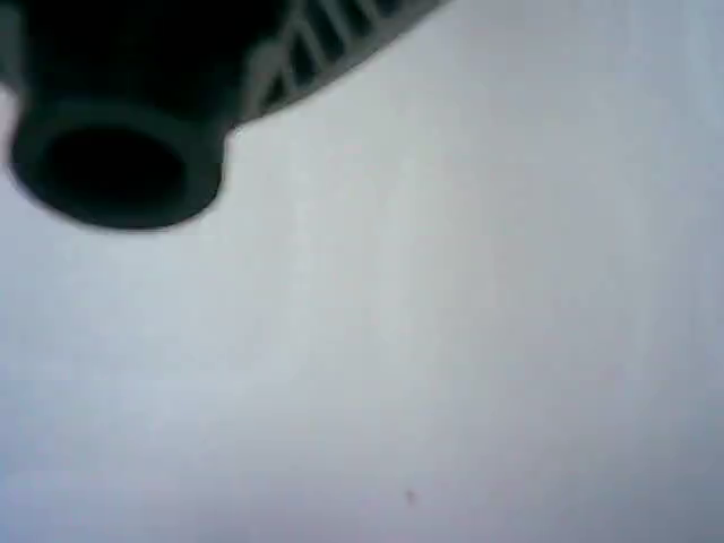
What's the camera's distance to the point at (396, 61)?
7.6 inches
